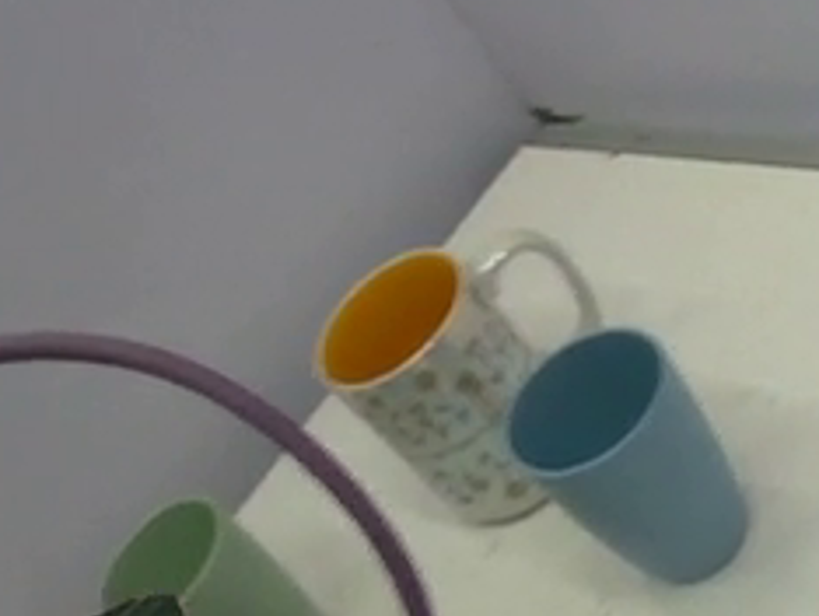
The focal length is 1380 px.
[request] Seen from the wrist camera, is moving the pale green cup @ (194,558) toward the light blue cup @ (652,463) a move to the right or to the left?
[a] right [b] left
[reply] [a] right
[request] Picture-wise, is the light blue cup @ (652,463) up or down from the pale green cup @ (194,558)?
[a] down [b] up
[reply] [b] up
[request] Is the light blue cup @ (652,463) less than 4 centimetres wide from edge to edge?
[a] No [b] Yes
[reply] [a] No
